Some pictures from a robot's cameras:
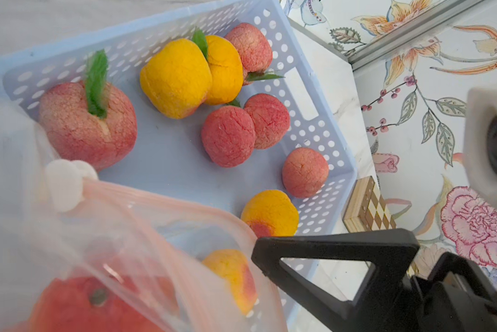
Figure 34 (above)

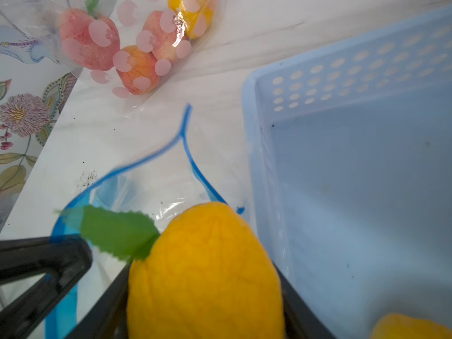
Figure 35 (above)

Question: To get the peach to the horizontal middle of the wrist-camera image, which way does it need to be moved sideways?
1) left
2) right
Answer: 2) right

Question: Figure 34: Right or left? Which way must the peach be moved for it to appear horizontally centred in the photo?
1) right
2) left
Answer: 1) right

